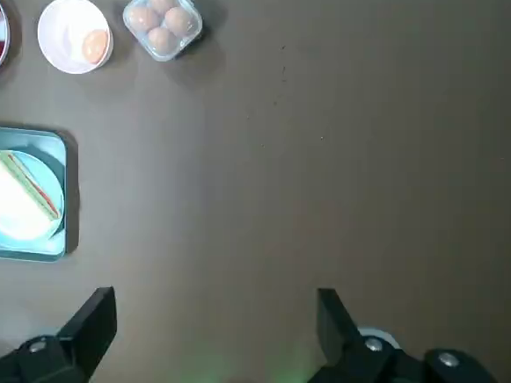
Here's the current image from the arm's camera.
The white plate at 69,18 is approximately 12cm in width.
